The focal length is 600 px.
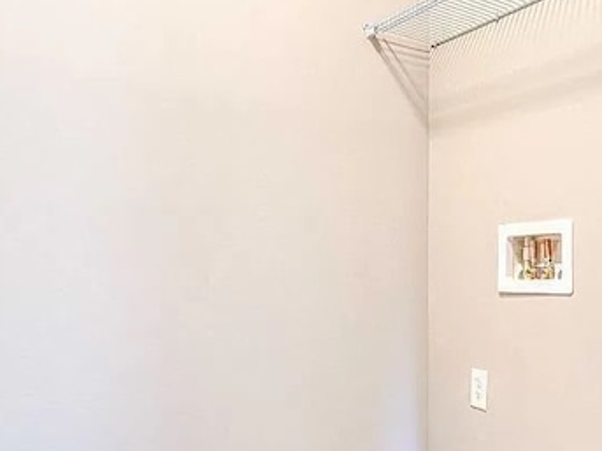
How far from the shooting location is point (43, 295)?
143cm

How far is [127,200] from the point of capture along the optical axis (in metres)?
1.53

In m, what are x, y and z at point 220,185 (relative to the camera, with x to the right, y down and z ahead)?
(-0.21, -0.10, 1.65)

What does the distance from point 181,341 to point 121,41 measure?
0.74 meters

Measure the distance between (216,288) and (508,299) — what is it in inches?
32.1

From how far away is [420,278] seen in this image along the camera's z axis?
1963mm

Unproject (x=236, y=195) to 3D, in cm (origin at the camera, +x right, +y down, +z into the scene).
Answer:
(-17, -8, 167)

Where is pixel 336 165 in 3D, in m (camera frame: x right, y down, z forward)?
(0.11, -0.17, 1.84)

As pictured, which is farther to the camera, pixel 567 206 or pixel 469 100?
pixel 469 100

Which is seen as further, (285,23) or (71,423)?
(285,23)

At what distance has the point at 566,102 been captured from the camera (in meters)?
1.55

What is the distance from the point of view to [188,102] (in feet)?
5.33

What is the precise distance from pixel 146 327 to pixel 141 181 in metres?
0.36

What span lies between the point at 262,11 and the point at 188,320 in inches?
34.2

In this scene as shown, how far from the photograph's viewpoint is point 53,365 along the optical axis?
4.67 feet

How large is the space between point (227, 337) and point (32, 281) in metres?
0.48

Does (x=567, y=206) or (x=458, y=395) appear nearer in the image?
(x=567, y=206)

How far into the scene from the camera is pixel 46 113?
1469 mm

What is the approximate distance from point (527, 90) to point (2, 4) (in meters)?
1.29

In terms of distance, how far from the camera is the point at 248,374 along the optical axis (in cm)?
165

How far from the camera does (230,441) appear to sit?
63.4 inches
